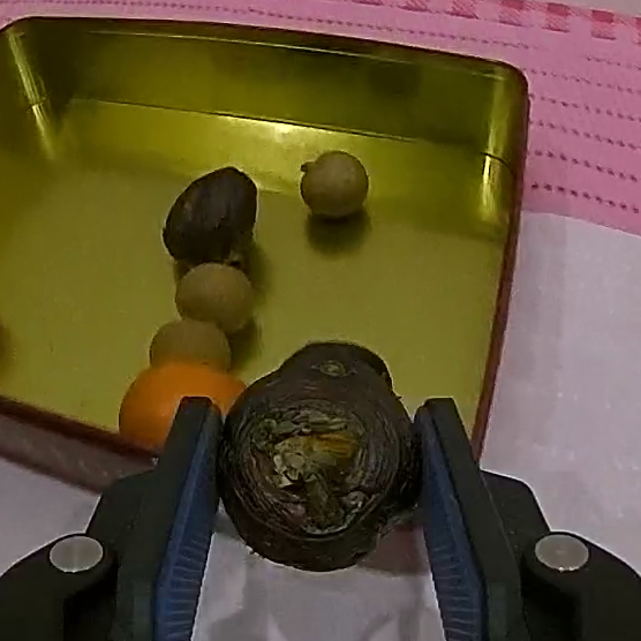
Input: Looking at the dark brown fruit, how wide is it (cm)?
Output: roughly 3.3 centimeters
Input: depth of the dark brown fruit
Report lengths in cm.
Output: roughly 10.0 centimeters
